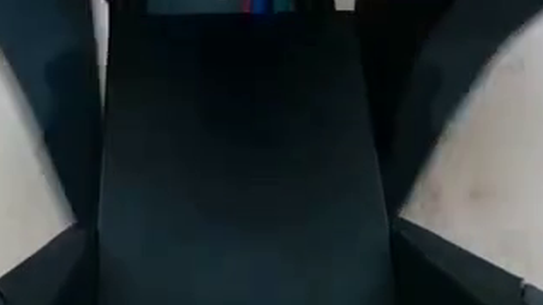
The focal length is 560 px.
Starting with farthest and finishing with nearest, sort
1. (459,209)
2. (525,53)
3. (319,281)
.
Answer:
(525,53) → (459,209) → (319,281)

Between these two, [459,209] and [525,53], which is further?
[525,53]

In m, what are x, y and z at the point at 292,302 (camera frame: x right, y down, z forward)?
(0.003, 0.024, 0.090)

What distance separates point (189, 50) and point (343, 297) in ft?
0.171

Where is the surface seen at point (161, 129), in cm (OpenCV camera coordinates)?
(-2.0, -0.4, 9.8)

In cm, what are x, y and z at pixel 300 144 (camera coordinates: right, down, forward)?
(0.5, -0.1, 10.1)

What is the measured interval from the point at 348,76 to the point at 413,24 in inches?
0.57

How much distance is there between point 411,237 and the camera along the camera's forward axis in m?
0.100

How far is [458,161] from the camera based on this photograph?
162 mm

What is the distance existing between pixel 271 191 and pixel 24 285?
4.3 cm

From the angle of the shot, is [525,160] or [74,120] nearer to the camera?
[74,120]

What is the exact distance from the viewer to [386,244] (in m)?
0.095

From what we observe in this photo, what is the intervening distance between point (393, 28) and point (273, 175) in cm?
3.7

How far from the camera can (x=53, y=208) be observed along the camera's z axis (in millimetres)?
150

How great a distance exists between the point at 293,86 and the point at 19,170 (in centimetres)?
9.3

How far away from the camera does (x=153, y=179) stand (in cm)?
9.5

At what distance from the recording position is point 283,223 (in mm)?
95

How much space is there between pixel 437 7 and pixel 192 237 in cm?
5.7

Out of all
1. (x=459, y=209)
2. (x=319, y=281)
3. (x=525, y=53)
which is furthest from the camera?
(x=525, y=53)

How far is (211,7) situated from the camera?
0.374ft

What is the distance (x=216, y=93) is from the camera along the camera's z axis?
10.3 centimetres

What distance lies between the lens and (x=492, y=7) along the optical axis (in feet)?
0.328

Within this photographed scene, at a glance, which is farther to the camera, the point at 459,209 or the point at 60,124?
the point at 459,209
